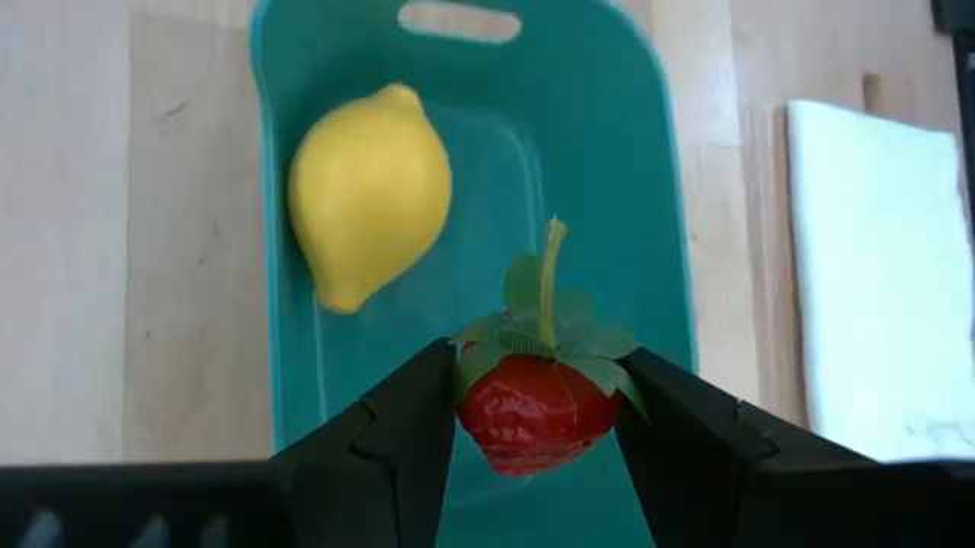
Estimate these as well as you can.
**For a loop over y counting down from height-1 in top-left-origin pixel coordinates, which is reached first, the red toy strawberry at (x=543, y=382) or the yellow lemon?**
the red toy strawberry

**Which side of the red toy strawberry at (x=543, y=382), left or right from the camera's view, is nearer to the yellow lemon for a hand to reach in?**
left

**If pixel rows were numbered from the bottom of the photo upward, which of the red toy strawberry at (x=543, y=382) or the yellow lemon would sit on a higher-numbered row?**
the yellow lemon

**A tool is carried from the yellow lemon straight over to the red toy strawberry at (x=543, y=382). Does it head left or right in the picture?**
right

